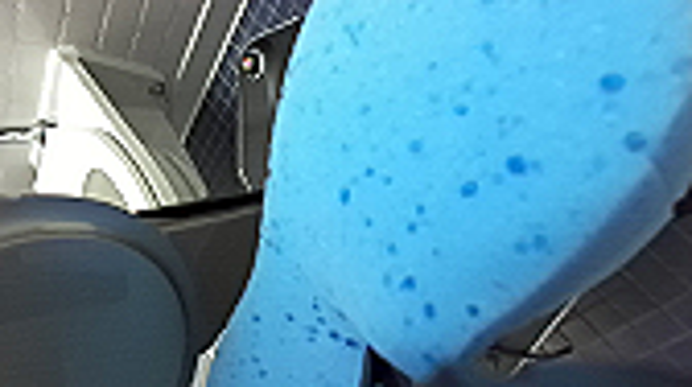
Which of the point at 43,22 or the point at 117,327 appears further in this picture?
the point at 43,22

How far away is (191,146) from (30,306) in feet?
3.67

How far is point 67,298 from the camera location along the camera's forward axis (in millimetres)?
128

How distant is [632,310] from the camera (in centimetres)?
61.8

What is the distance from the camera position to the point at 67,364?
131mm

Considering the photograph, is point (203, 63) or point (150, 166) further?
point (203, 63)

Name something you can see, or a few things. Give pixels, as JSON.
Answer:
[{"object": "white toilet", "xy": [96, 154]}, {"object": "bright blue sponge", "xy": [463, 174]}]

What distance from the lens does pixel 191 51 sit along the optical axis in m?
1.01

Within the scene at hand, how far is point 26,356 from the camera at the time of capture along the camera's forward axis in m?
0.12

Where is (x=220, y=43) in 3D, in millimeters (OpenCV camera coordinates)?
(-337, -448, 1045)

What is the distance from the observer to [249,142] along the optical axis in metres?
0.68

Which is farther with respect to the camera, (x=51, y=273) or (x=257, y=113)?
(x=257, y=113)

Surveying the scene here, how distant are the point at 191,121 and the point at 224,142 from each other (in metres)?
0.17

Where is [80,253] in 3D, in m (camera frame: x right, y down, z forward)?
(-0.092, 0.020, 0.129)

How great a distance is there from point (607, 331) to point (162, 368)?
765 mm

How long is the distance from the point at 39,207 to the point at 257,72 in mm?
570

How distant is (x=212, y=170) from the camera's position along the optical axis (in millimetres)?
1119

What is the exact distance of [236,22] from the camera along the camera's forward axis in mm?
1034
